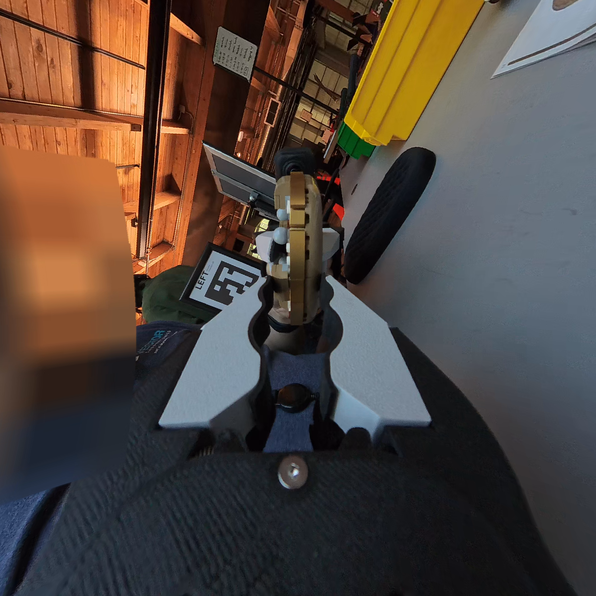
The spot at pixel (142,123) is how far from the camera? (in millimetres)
3480 mm
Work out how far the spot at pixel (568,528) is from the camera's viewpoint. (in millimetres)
78 mm
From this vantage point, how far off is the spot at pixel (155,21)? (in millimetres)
2801 mm
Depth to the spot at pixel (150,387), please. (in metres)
0.072 m
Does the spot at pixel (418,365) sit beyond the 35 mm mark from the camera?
yes
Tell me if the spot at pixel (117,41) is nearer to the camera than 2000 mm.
no
